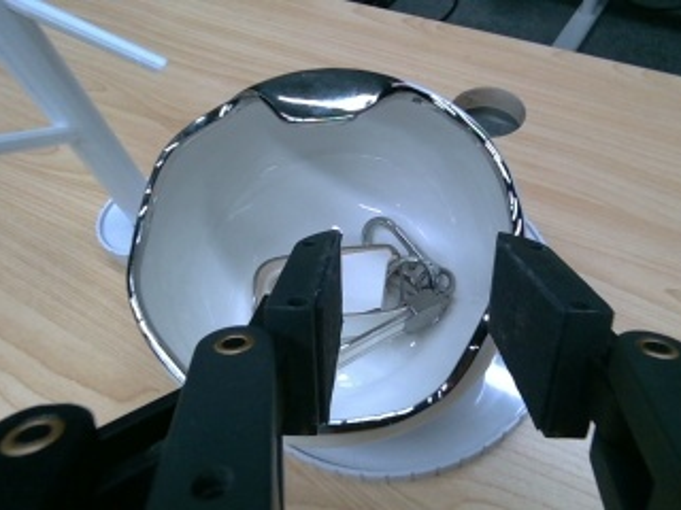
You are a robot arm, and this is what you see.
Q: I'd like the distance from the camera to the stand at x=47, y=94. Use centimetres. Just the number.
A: 19.6
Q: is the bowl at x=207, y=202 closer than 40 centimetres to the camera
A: yes
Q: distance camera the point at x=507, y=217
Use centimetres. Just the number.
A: 14.5
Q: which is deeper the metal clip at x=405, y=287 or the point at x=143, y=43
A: point at x=143, y=43
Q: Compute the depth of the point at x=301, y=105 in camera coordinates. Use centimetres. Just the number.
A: 14.8
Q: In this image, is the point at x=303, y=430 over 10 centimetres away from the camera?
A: no
